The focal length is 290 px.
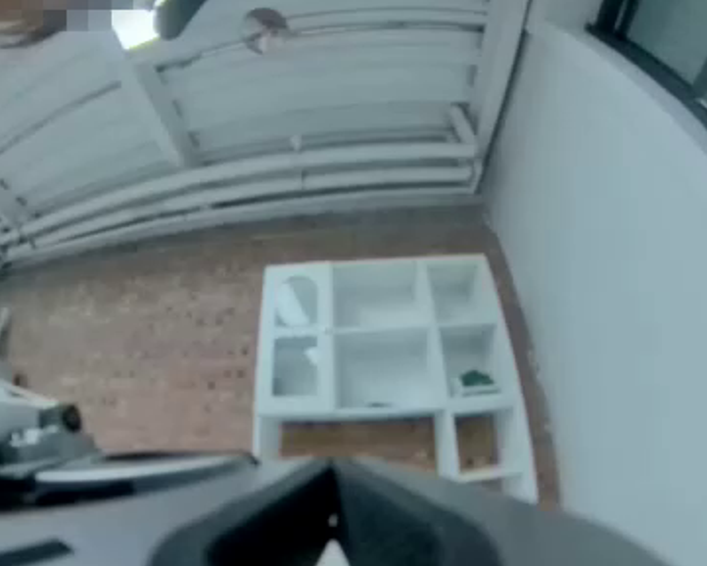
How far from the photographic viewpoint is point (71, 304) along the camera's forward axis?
1.664m

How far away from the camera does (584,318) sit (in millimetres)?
1026

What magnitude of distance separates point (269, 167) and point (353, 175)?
464mm

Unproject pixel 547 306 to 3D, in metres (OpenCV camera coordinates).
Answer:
(0.927, 0.094, 1.288)

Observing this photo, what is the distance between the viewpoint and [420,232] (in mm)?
1799

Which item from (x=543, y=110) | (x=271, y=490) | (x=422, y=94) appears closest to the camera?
(x=271, y=490)

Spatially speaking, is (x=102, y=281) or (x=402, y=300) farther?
(x=102, y=281)

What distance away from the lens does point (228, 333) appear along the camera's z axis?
149.0 centimetres

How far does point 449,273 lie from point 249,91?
4.954 feet

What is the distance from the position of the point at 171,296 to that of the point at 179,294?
5.7 centimetres

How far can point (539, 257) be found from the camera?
1.344 m

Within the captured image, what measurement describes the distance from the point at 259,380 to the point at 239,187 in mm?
1177

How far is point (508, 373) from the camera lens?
41.06 inches

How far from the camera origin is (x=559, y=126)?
107.4cm

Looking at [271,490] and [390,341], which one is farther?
[390,341]

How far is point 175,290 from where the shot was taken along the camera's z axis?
1661 mm

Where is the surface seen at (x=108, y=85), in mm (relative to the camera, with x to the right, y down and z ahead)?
(-1425, -1245, 1286)

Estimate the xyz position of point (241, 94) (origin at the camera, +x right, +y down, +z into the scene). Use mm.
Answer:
(-634, -1127, 1546)

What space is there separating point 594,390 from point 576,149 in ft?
3.065

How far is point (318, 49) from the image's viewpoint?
4.557 feet

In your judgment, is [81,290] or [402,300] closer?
[402,300]

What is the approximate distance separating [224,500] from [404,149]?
5.408 feet

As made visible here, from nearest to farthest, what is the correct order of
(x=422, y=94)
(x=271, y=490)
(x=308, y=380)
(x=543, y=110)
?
(x=271, y=490) → (x=308, y=380) → (x=543, y=110) → (x=422, y=94)
